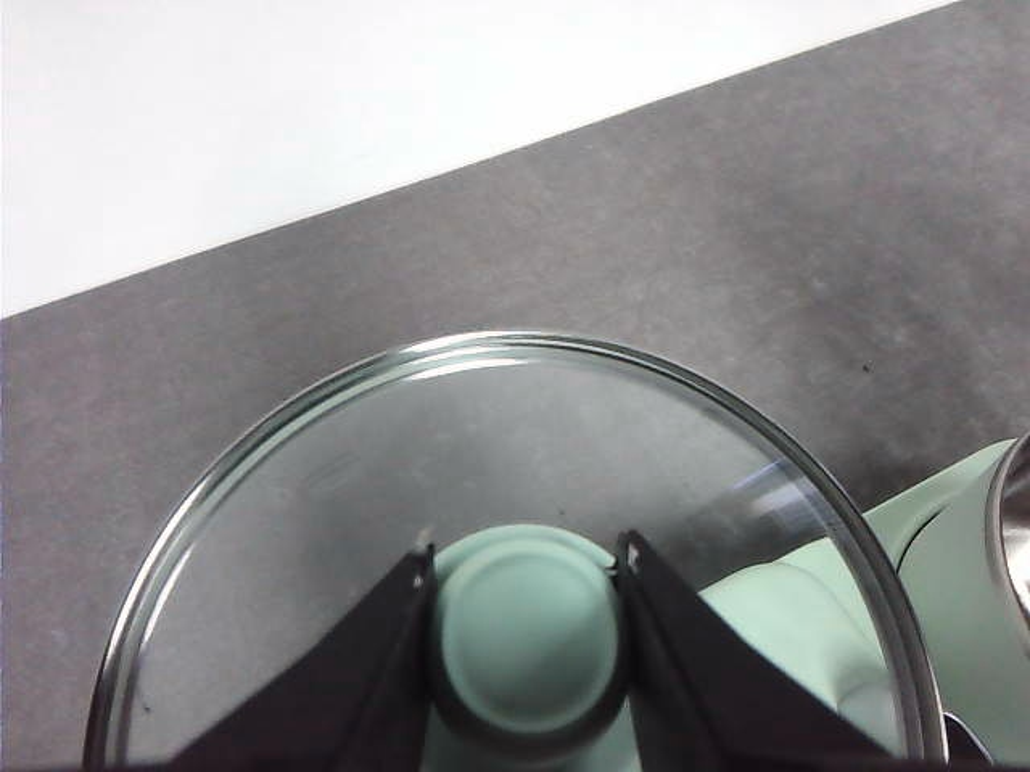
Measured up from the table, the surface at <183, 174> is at 7.2 centimeters.
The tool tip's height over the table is 26.8 centimeters.
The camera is 38.8 centimeters above the table.
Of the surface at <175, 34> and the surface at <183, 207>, the surface at <183, 207> is lower.
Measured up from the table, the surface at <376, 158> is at 3.6 centimeters.
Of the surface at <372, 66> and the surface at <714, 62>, the surface at <714, 62> is lower.
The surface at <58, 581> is 0.0 centimeters above the table.
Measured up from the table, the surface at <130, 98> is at 13.2 centimeters.
